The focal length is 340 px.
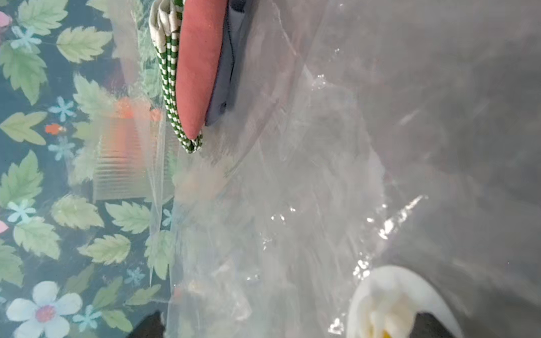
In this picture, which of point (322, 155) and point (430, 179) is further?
point (322, 155)

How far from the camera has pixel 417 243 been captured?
0.116 metres

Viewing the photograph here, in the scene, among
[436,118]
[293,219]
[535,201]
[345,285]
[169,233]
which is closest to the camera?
[535,201]

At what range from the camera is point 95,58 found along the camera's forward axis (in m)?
0.482

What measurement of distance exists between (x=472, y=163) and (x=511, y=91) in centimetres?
2.1

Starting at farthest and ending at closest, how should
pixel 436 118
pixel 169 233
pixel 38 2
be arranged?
pixel 169 233, pixel 38 2, pixel 436 118

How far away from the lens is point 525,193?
0.284 feet

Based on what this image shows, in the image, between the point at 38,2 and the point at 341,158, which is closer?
the point at 341,158

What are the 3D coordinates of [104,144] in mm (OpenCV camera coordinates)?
(-249, -36, 510)

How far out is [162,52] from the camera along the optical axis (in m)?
0.275

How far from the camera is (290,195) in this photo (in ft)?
0.631

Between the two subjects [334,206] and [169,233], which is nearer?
[334,206]

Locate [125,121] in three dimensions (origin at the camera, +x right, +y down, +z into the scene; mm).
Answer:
(-220, -70, 516)

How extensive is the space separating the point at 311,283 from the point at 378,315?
0.159 ft

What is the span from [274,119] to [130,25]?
0.387 metres

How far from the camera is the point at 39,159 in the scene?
1.577 feet

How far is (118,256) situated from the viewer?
21.82 inches

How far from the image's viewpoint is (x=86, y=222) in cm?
52.4

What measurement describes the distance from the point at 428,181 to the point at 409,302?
0.039m

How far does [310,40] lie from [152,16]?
0.559 feet

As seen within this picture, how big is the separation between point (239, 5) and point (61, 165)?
397mm

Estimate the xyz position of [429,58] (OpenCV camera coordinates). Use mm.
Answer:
(53, -35, 111)

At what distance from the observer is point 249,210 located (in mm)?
246
